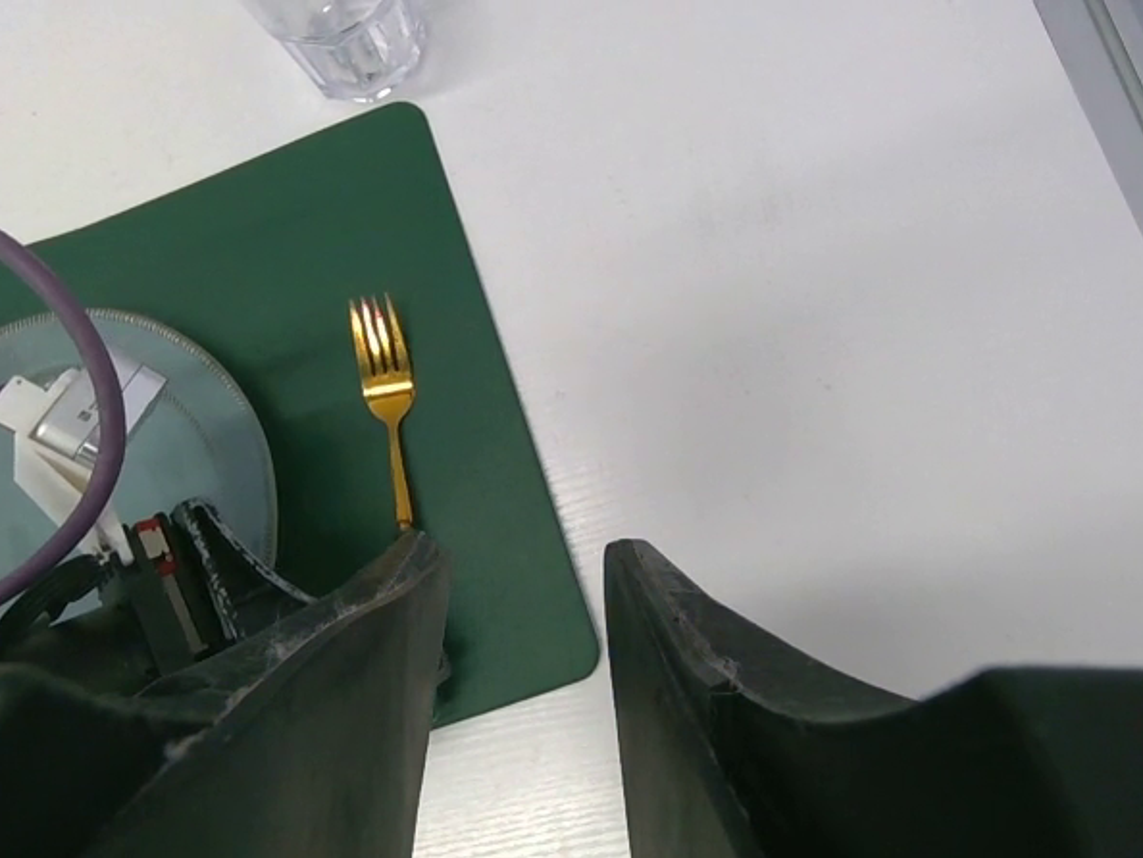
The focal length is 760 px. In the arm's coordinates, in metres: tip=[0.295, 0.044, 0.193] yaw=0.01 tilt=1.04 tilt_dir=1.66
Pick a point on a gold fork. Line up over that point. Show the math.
Gold fork: pixel (383, 364)
Going straight down, the gripper lands at: (590, 566)
Error right in the image ≈ -0.096 m
Error up in the image ≈ 0.094 m
Image right, in the arm's axes = (cos(yaw), sin(yaw)) = (cos(0.01), sin(0.01)) = (1.000, 0.010)
Image up, in the arm's axes = (-sin(yaw), cos(yaw)) = (-0.010, 1.000)
Move = error right * image right + error up * image up = -0.096 * (1.000, 0.010) + 0.094 * (-0.010, 1.000) = (-0.097, 0.093) m
New position = tip + move = (0.295, 0.044) + (-0.097, 0.093) = (0.198, 0.137) m
Distance to move = sqrt((-0.097)^2 + 0.093^2) = 0.134 m
Already lined up (within 0.02 m)? 0.134 >= 0.02, so no
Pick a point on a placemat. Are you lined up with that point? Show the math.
Placemat: pixel (253, 258)
Going straight down, the gripper lands at: (590, 566)
Error right in the image ≈ -0.169 m
Error up in the image ≈ 0.154 m
Image right, in the arm's axes = (cos(yaw), sin(yaw)) = (cos(0.01), sin(0.01)) = (1.000, 0.010)
Image up, in the arm's axes = (-sin(yaw), cos(yaw)) = (-0.010, 1.000)
Move = error right * image right + error up * image up = -0.169 * (1.000, 0.010) + 0.154 * (-0.010, 1.000) = (-0.171, 0.152) m
New position = tip + move = (0.295, 0.044) + (-0.171, 0.152) = (0.124, 0.196) m
Distance to move = sqrt((-0.171)^2 + 0.152^2) = 0.229 m
Lined up (within 0.02 m)? 0.229 >= 0.02, so no
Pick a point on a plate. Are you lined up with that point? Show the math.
Plate: pixel (201, 443)
Going straight down, the gripper lands at: (590, 566)
Error right in the image ≈ -0.181 m
Error up in the image ≈ 0.057 m
Image right, in the arm's axes = (cos(yaw), sin(yaw)) = (cos(0.01), sin(0.01)) = (1.000, 0.010)
Image up, in the arm's axes = (-sin(yaw), cos(yaw)) = (-0.010, 1.000)
Move = error right * image right + error up * image up = -0.181 * (1.000, 0.010) + 0.057 * (-0.010, 1.000) = (-0.182, 0.055) m
New position = tip + move = (0.295, 0.044) + (-0.182, 0.055) = (0.113, 0.099) m
Distance to move = sqrt((-0.182)^2 + 0.055^2) = 0.190 m
Lined up (within 0.02 m)? 0.190 >= 0.02, so no
